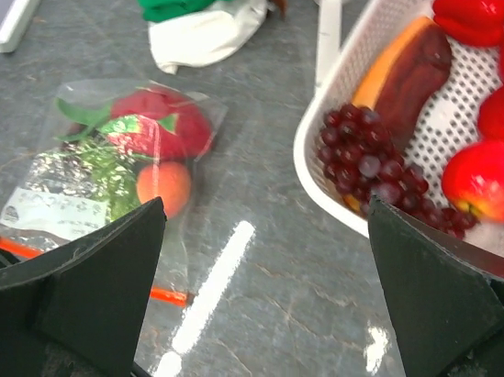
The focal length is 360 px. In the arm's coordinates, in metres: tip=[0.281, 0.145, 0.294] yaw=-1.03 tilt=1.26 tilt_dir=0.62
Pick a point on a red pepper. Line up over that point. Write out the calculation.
Red pepper: at (477, 5)
Where the gripper would land: (322, 267)
Offset right in the image ≈ 0.193 m
Offset up in the image ≈ 0.265 m
Image right, in the arm's axes = (cos(yaw), sin(yaw)) = (cos(-1.03), sin(-1.03)) = (0.515, -0.857)
Image up, in the arm's axes = (-sin(yaw), cos(yaw)) = (0.857, 0.515)
Move = offset right * image right + offset up * image up = 0.193 * (0.515, -0.857) + 0.265 * (0.857, 0.515) = (0.327, -0.029) m
Target = tip + move = (0.281, 0.145) + (0.327, -0.029) = (0.608, 0.116) m
Length of the move = sqrt(0.327^2 + (-0.029)^2) = 0.328 m
Lined up before the move (within 0.02 m)? 0.328 >= 0.02, so no
